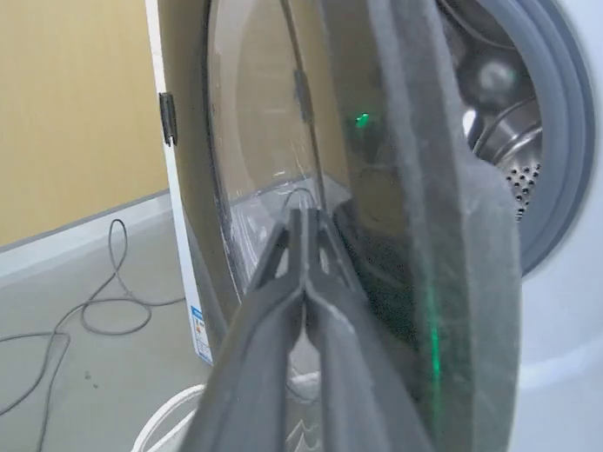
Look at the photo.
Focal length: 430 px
The distance from the camera to the point at (3, 72) is 850 millimeters.
The camera is separated from the point at (0, 264) by 995 millimeters.
Looking through the camera, the point at (559, 342) is about 343 millimeters away.
Relative to the camera, the point at (77, 403) sits at a depth of 713 millimeters.
The depth of the point at (17, 388) is 739 millimeters.
Relative to the camera, the point at (23, 257) sits at a depth of 1032 millimeters.
The real-world distance between the point at (17, 388) and the point at (23, 257) is approximately 404 millimeters.
